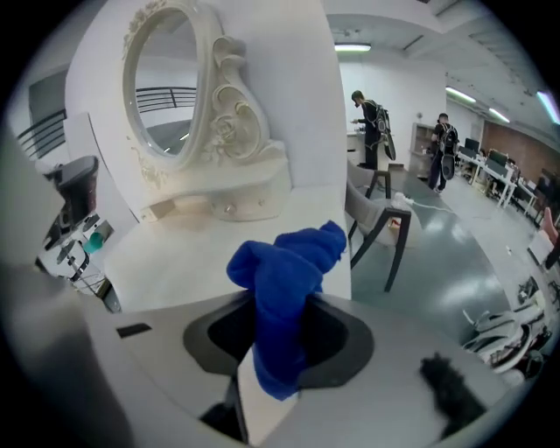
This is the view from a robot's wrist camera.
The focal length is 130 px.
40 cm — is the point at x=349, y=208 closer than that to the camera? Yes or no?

No

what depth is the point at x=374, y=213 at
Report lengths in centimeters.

Depth: 46.2 cm.

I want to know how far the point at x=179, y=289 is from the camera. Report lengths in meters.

I'd say 0.175 m.

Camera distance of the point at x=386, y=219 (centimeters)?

Somewhere near 44.5 cm.

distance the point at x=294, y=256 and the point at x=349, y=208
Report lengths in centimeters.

About 55.7 cm apart.

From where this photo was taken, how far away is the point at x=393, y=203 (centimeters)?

Depth: 52.5 cm.

